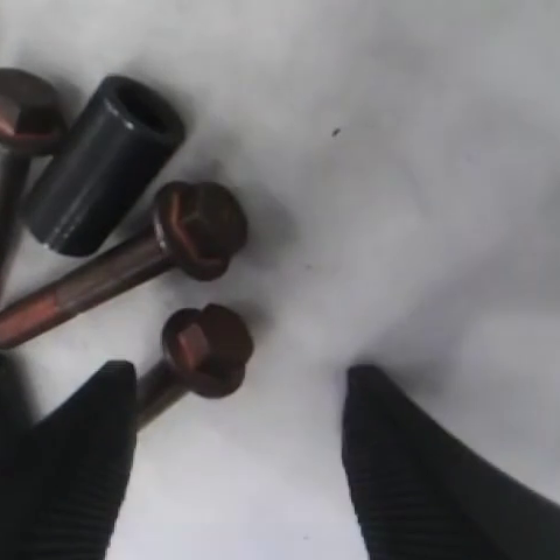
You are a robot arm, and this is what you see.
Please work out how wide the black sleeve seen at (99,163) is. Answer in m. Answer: around 0.017 m
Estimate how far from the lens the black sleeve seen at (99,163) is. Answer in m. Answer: around 0.104 m
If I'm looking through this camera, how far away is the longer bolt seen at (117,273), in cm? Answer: around 11.9 cm
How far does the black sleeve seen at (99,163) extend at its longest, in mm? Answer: around 37 mm
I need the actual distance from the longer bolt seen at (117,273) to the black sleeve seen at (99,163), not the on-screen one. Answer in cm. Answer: around 2.5 cm
